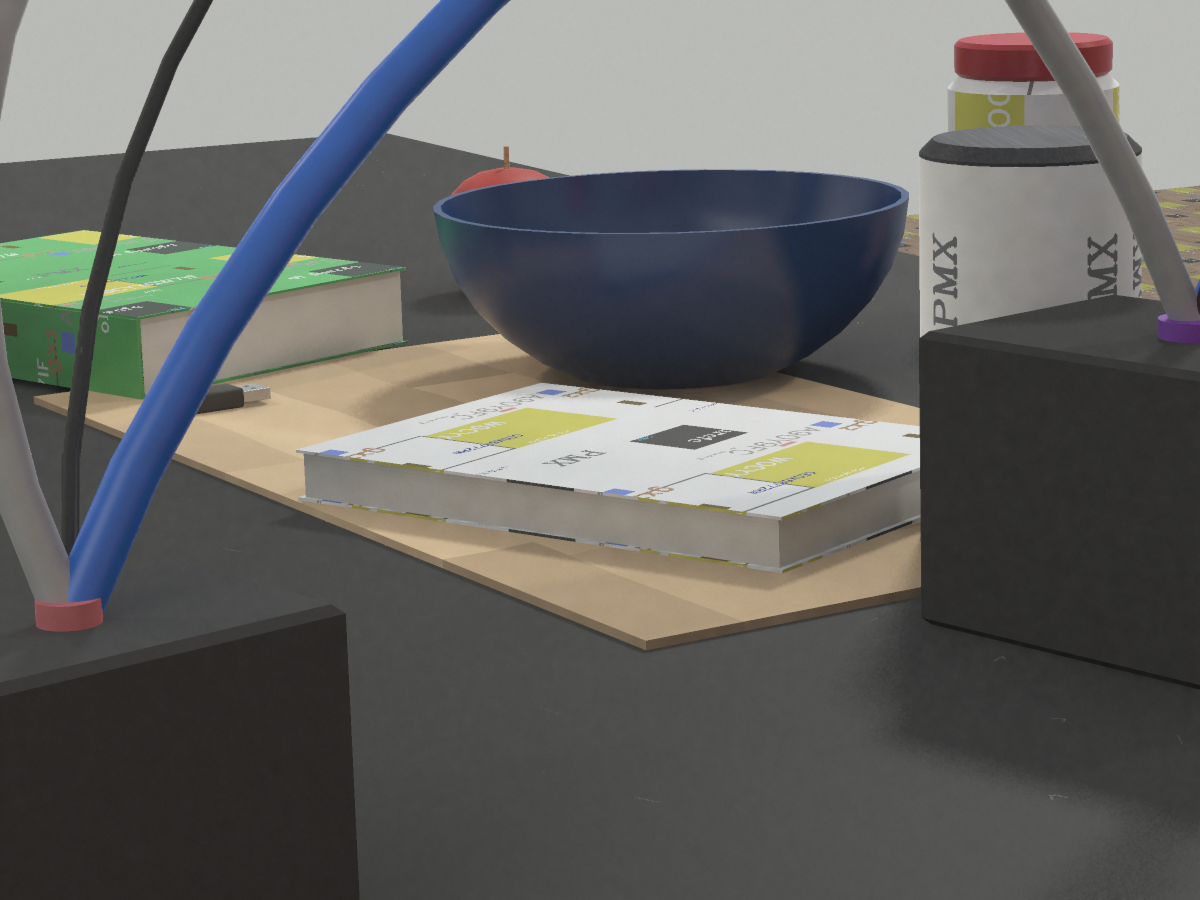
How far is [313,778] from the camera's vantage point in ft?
2.099

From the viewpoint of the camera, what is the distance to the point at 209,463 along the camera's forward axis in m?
1.115

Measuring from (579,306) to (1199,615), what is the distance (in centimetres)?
40.9

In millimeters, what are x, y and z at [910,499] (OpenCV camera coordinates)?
(97, 15, 998)

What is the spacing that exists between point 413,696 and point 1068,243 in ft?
0.788

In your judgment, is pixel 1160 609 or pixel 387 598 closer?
pixel 1160 609

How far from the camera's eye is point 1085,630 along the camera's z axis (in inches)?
33.26

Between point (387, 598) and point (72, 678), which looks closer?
point (72, 678)

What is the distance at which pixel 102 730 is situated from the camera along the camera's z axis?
60.5cm

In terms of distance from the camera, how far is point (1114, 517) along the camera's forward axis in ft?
2.726

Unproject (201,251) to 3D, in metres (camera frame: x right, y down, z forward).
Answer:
(-0.174, -0.087, 1.394)

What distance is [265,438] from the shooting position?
1155mm

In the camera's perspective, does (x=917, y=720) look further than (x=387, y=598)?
No

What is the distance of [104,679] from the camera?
603 millimetres

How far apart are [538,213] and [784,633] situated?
0.464 meters

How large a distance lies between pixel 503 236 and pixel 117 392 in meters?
0.173

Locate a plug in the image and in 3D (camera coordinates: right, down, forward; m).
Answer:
(232, 396), at (-0.139, -0.020, 1.208)

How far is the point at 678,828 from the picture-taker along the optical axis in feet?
2.383
